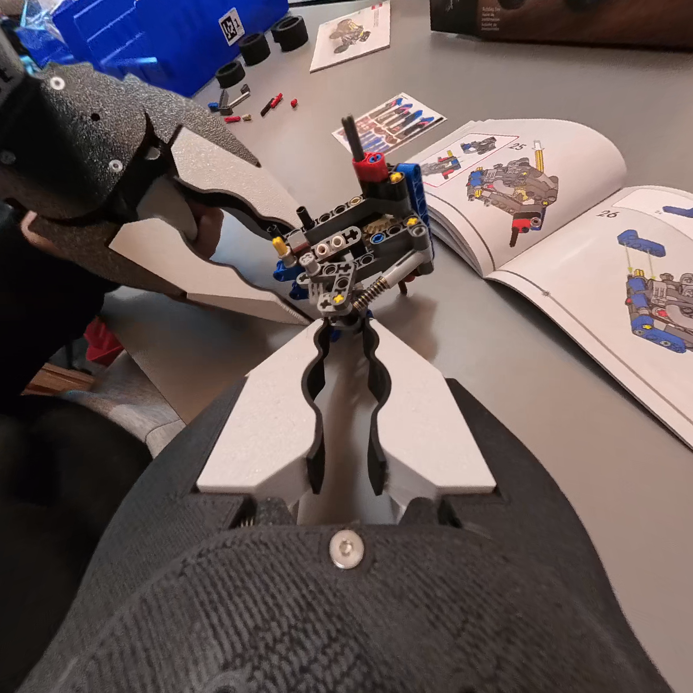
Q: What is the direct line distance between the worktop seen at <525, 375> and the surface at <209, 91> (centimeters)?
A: Around 59.0 cm.
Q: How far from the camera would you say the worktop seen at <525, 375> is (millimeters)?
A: Around 149 mm.
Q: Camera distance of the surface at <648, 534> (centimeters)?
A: Around 11.2 cm.
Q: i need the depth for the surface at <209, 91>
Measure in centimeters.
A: Around 44.9 cm.
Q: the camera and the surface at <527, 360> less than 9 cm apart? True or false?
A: False.
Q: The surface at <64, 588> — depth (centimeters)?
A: Around 15.5 cm.
